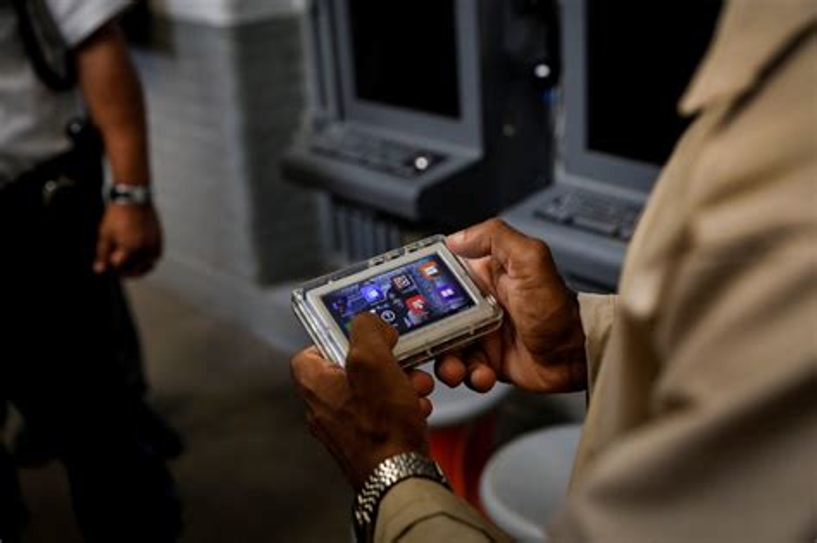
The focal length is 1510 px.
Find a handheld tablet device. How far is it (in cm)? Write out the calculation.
Pixel: (400, 302)
Edges: (293, 307), (495, 300)
Apparent size = sqrt((495 - 293)^2 + (307 - 300)^2) = 202 px
Actual size ≈ 13.3 cm
Depth = focal length * actual size / apparent size = 1510 * 13.3 / 202 = 99.4 cm
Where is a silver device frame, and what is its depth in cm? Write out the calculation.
Pixel: (409, 340)
Edges: (293, 307), (498, 305)
Apparent size = sqrt((498 - 293)^2 + (307 - 305)^2) = 205 px
Actual size ≈ 13.4 cm
Depth = focal length * actual size / apparent size = 1510 * 13.4 / 205 = 98.7 cm
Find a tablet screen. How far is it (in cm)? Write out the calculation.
Pixel: (402, 297)
Edges: (326, 307), (464, 288)
Apparent size = sqrt((464 - 326)^2 + (307 - 288)^2) = 139 px
Actual size ≈ 9.2 cm
Depth = focal length * actual size / apparent size = 1510 * 9.2 / 139 = 99.9 cm
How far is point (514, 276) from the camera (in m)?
1.04
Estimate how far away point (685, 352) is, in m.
0.67
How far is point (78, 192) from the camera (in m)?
1.46
